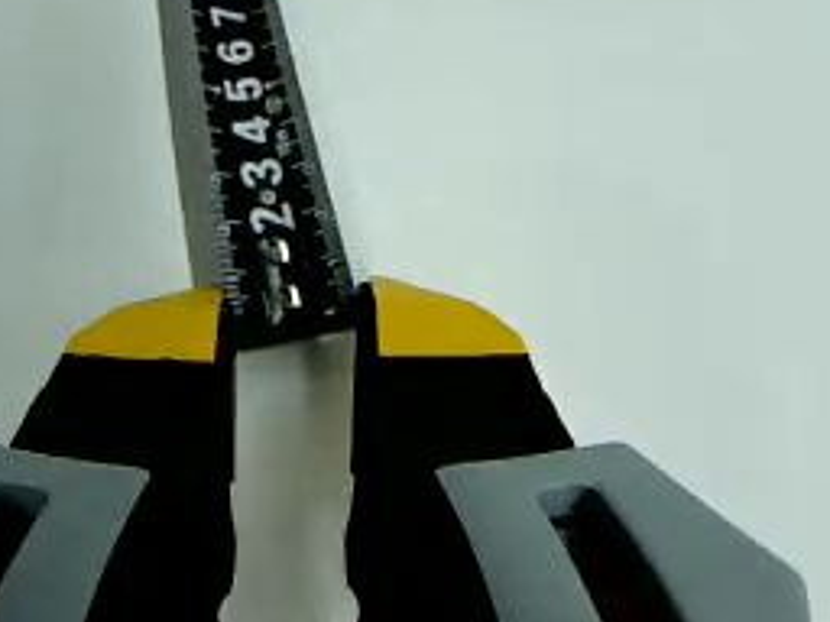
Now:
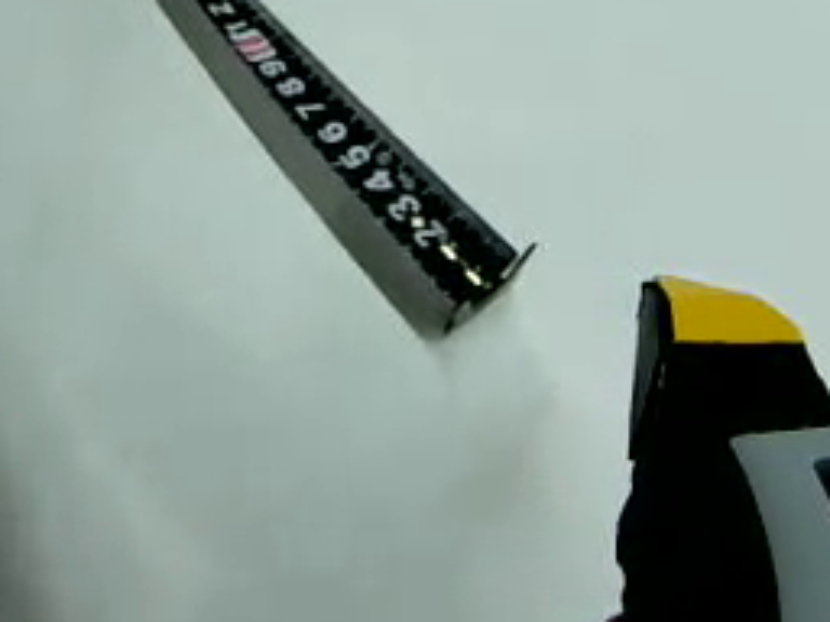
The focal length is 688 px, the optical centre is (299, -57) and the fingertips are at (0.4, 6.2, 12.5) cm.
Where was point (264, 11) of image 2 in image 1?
out of view
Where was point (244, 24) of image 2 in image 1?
out of view
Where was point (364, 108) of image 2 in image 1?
[284, 39]
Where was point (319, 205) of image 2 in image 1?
[177, 128]
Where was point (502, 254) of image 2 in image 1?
[336, 285]
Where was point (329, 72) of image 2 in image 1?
out of view
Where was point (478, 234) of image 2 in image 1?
[324, 246]
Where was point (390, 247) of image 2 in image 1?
[220, 211]
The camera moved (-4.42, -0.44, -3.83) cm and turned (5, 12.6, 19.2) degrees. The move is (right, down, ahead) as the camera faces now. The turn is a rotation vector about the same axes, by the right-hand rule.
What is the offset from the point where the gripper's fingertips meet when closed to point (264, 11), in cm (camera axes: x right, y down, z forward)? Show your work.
Match in image 1: out of view, so can't triangulate
Estimated depth ≈ 21.8 cm
Right of the camera = (x − centre x) × depth ÷ focal length = (264 − 299) × 21.8 ÷ 688 = -1.1 cm
Down from the camera = (y − centre y) × depth ÷ focal length = (11 − (-57)) × 21.8 ÷ 688 = 2.2 cm
From the fingertips = (right, down, depth) − fingertips = (-1.1, 2.2, 21.8) − (0.4, 6.2, 12.5) = (-1.5, -4.0, 9.3) cm
Is that point where the fingertips would close? no
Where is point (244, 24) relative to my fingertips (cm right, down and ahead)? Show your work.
Match in image 1: out of view, so can't triangulate
Estimated depth ≈ 21.3 cm
Right of the camera = (x − centre x) × depth ÷ focal length = (244 − 299) × 21.3 ÷ 688 = -1.7 cm
Down from the camera = (y − centre y) × depth ÷ focal length = (24 − (-57)) × 21.3 ÷ 688 = 2.5 cm
From the fingertips = (right, down, depth) − fingertips = (-1.7, 2.5, 21.3) − (0.4, 6.2, 12.5) = (-2.1, -3.7, 8.8) cm
Is that point where the fingertips would close? no
